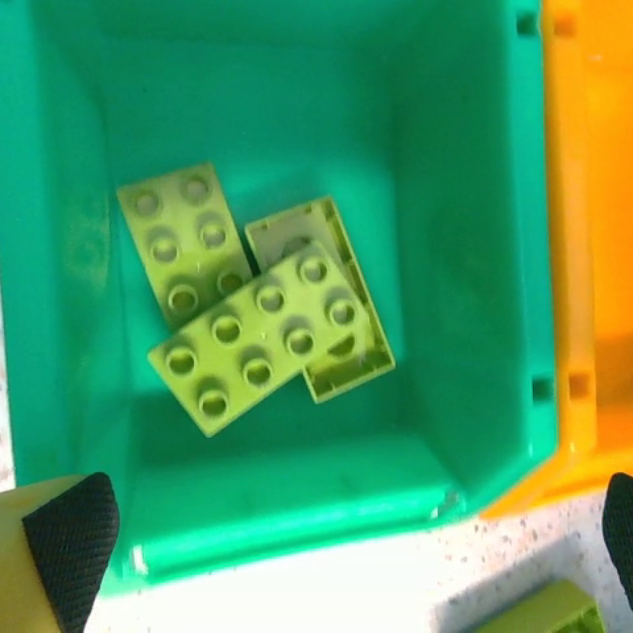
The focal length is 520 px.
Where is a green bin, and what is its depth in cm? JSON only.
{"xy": [398, 108], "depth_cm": 18.3}
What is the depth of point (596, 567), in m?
0.23
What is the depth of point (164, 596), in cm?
18.1
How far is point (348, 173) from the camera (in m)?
0.19
